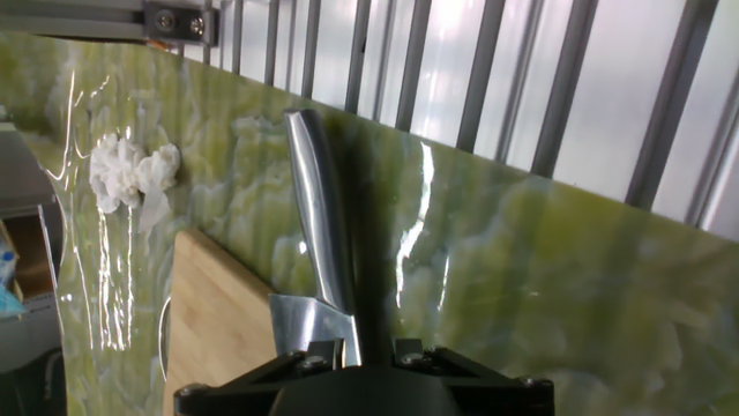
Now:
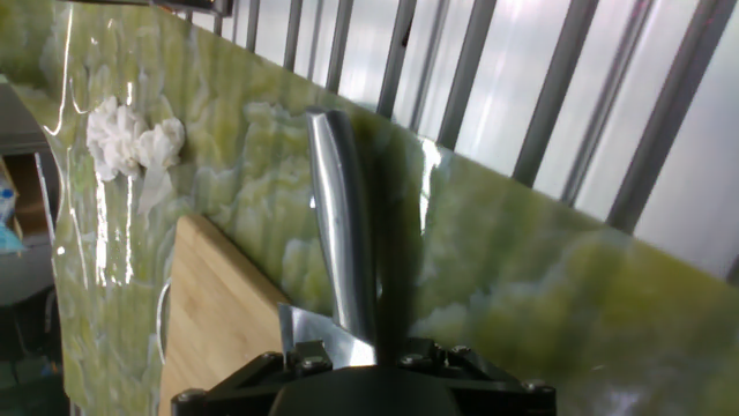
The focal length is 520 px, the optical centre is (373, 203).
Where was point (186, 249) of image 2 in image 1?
[184, 261]
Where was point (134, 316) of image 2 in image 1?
[136, 342]
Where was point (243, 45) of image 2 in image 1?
[229, 70]
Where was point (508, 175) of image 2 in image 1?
[453, 145]
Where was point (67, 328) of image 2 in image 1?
[71, 369]
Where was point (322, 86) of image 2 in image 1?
[298, 94]
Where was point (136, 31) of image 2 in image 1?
[134, 71]
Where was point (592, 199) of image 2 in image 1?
[518, 156]
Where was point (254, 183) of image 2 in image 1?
[244, 191]
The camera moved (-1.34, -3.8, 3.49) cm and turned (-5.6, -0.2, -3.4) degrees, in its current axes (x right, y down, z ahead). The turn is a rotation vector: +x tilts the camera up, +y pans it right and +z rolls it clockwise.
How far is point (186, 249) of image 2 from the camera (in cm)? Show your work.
Same point in image 1: (184, 261)
Lens distortion: small
Corrected for the turn = (184, 261) rotated by (5.6, 0.2, 3.4) degrees = (185, 199)
Shift in y = 199 - 249 = -50 px
Pixels from centre = 199 - 203 = -4 px
Depth = (focal length * move down - pixels from centre * move ahead) / shift = (520 * (-3.8) - (-4) * 3.49) / (-50) = (-1976 - (-13.96)) / (-50) = -1962.04 / (-50) = 39.2 cm
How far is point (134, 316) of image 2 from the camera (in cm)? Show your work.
Same point in image 1: (136, 342)
Lens distortion: small
Corrected for the turn = (136, 342) rotated by (5.6, 0.2, 3.4) degrees = (137, 275)
Shift in y = 275 - 316 = -41 px
Pixels from centre = 275 - 203 = 72 px
Depth = (focal length * move down - pixels from centre * move ahead) / shift = (520 * (-3.8) - 72 * 3.49) / (-41) = (-1976 - 251.28) / (-41) = -2227.28 / (-41) = 54.3 cm
